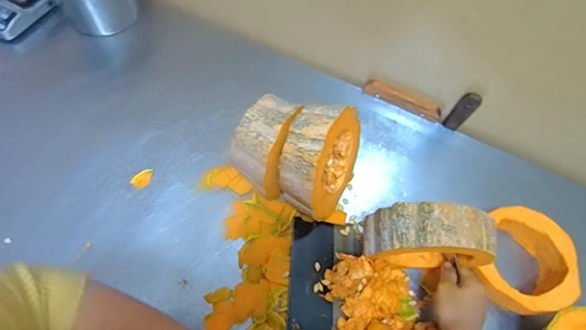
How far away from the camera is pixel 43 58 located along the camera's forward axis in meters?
0.709

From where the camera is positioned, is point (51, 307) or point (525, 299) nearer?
point (51, 307)

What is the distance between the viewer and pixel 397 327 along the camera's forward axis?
50.7 cm

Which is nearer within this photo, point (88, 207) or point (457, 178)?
point (88, 207)

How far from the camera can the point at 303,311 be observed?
517 mm

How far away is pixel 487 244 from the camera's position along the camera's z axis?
0.444m

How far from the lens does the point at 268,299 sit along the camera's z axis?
525 mm

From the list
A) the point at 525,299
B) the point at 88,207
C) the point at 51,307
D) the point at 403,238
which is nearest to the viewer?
the point at 51,307

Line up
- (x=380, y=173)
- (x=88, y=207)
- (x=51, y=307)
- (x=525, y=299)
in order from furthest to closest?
(x=380, y=173), (x=88, y=207), (x=525, y=299), (x=51, y=307)

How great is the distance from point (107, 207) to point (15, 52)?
0.387 m

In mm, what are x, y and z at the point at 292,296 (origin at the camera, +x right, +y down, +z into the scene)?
(-1, 186, 527)

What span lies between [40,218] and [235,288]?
31.6 centimetres

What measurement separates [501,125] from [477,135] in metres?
0.047

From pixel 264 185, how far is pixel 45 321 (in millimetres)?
314

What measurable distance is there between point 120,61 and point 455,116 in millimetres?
631

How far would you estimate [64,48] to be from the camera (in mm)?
720

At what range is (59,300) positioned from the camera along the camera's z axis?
0.883 feet

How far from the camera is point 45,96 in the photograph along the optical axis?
2.192 feet

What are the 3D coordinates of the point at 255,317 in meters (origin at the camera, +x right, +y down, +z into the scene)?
(-0.052, 0.213, 0.517)

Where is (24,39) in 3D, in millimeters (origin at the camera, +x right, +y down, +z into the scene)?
(-517, -241, 716)

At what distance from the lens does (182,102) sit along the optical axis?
2.227 ft

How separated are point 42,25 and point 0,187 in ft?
1.130

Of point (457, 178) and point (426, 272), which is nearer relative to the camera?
point (426, 272)
